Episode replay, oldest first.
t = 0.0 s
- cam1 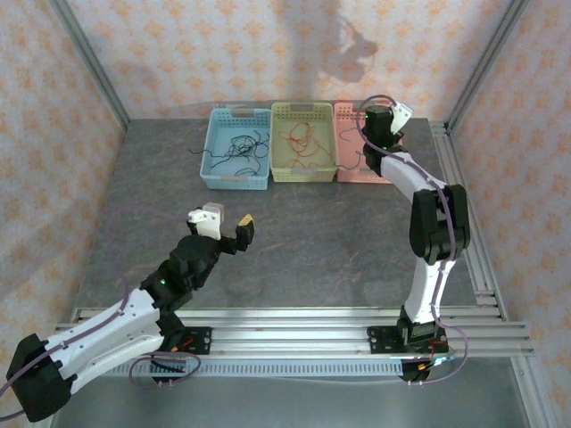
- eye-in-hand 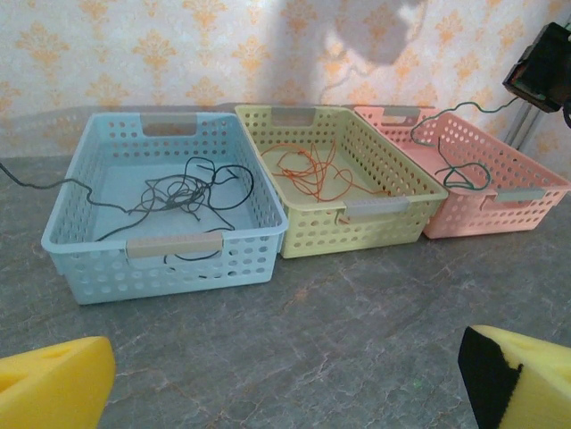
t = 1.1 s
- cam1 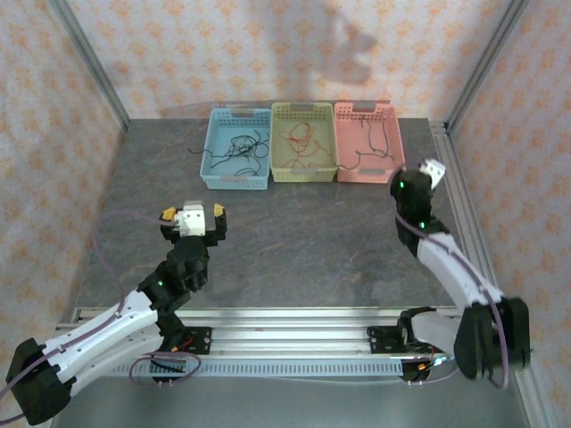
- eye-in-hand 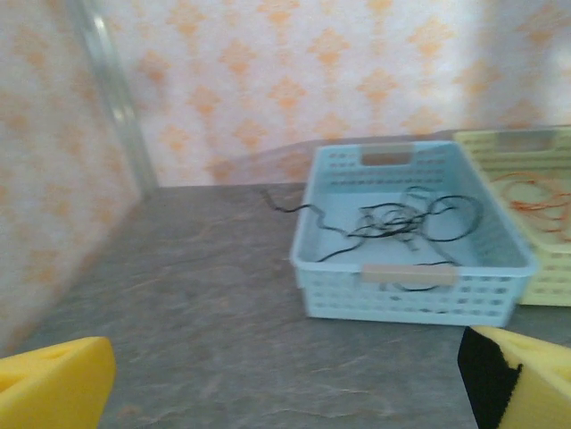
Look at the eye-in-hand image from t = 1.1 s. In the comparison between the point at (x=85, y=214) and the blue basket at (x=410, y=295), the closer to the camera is the blue basket at (x=410, y=295).
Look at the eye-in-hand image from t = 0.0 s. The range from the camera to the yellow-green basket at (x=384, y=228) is 16.6 inches.
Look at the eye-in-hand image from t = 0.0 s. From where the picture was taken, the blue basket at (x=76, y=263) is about 11.4 inches away.
